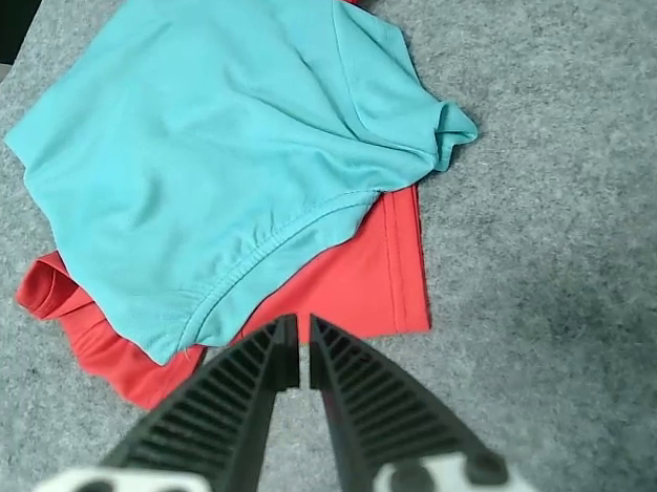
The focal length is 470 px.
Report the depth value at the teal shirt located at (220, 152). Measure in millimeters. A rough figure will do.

293 millimetres

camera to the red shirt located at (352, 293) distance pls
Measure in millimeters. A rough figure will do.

262 millimetres

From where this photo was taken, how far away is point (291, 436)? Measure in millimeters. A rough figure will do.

255 millimetres

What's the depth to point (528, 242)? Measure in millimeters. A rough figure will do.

245 millimetres

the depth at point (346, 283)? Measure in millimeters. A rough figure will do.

265 millimetres

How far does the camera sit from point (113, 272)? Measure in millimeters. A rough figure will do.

264 millimetres

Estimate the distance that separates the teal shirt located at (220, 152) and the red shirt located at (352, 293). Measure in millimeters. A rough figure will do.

120 millimetres

